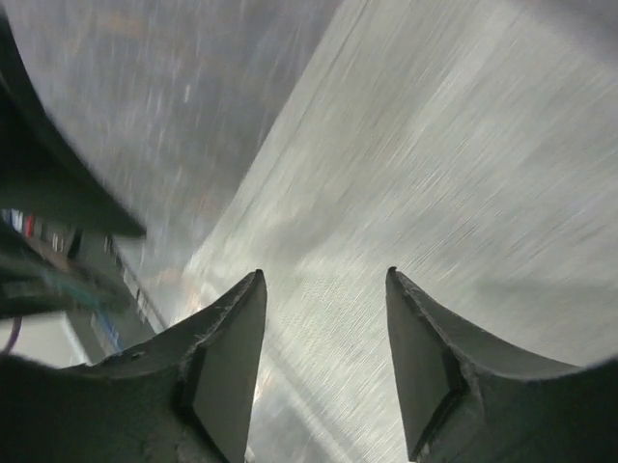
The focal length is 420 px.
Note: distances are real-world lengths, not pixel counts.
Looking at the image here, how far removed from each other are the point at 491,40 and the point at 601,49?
4.4cm

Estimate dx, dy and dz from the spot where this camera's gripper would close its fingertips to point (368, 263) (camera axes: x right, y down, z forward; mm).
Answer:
(27, 1, 79)

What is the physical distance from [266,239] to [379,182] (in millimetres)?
88

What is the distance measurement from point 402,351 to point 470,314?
0.097 m

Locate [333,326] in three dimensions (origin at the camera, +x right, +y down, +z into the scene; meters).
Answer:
(0.015, 0.056, 0.245)

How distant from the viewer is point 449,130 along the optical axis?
19.7 cm

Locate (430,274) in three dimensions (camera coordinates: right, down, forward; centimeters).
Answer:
(6.1, 2.2, 20.8)

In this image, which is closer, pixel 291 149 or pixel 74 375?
pixel 74 375

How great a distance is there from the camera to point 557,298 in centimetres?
17.5

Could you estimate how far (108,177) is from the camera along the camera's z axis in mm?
378

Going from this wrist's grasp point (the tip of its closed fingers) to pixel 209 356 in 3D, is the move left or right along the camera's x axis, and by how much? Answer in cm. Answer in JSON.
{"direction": "left", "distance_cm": 2.5}

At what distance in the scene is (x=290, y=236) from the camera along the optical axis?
260mm

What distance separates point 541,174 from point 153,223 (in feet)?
0.929

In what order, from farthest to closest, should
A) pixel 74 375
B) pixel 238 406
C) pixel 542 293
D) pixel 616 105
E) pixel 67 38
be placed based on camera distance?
pixel 67 38
pixel 542 293
pixel 616 105
pixel 238 406
pixel 74 375

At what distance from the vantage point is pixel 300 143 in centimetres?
25.0

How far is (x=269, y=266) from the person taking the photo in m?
0.272

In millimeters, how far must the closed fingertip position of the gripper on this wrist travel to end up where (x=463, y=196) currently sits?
89

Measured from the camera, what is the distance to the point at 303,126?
0.248 metres

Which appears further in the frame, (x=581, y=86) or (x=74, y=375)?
(x=581, y=86)

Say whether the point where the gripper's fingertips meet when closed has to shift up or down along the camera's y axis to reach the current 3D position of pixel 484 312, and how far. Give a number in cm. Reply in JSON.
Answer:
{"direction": "down", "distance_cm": 2.1}

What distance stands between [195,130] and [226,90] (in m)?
0.041

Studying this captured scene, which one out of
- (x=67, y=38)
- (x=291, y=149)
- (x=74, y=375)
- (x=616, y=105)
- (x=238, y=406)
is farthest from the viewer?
(x=67, y=38)

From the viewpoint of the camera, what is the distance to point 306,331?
257 mm

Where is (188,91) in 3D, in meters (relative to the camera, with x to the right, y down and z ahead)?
(-0.086, -0.101, 0.306)

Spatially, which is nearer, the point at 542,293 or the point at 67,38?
the point at 542,293

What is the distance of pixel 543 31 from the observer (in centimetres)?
17.1

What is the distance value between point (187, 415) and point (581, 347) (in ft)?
0.561
